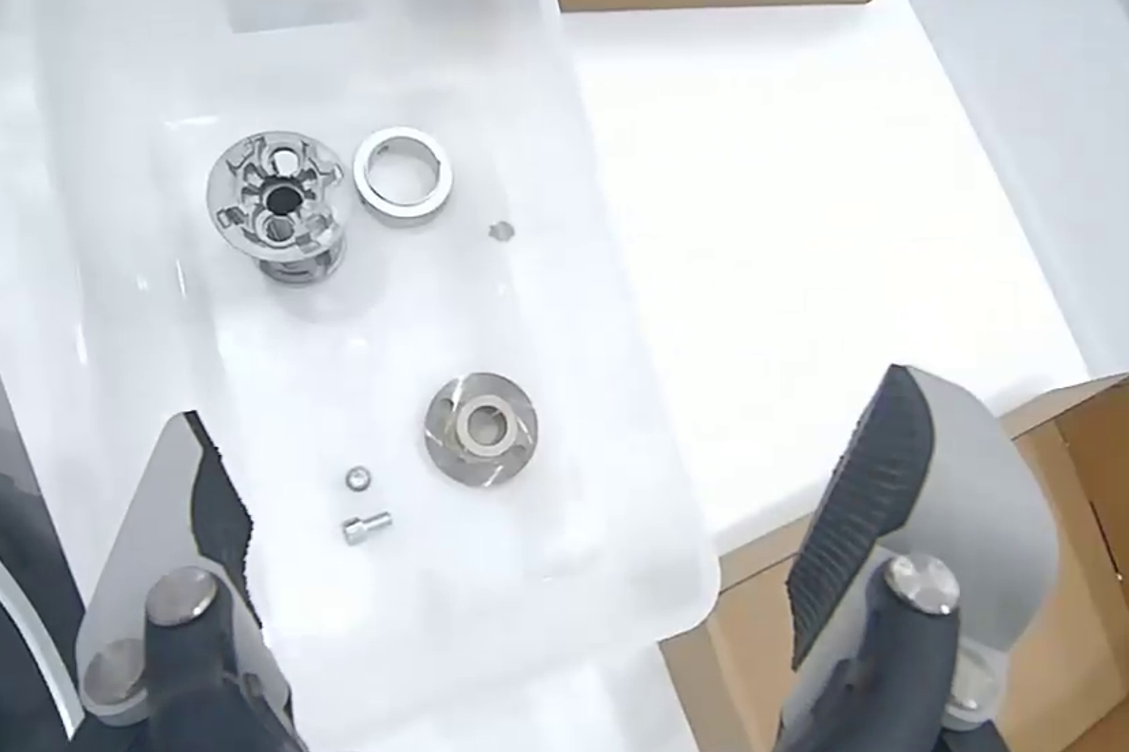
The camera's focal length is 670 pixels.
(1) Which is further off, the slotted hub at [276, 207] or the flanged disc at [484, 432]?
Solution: flanged disc
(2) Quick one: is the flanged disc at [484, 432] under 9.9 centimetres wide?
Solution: Yep
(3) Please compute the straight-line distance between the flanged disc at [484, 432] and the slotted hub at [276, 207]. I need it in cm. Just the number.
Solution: 13.7
